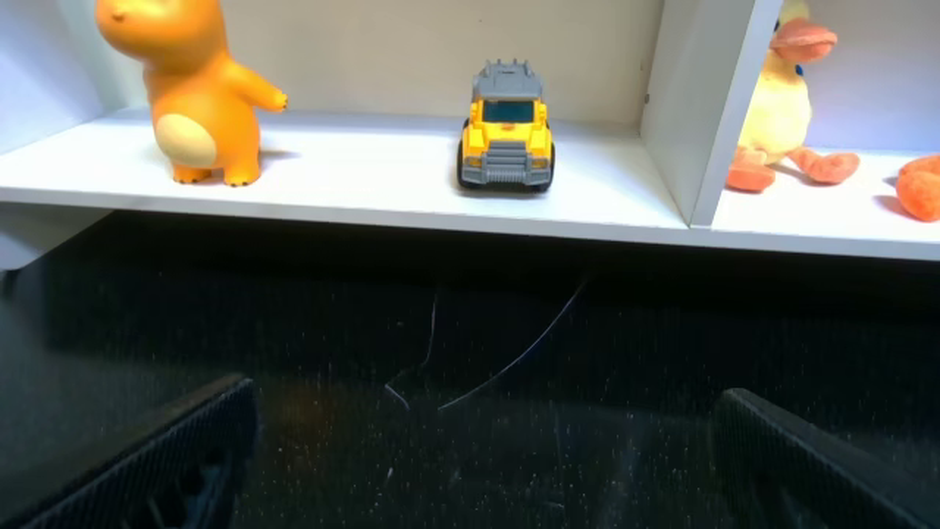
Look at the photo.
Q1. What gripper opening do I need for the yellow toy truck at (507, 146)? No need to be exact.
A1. 5cm

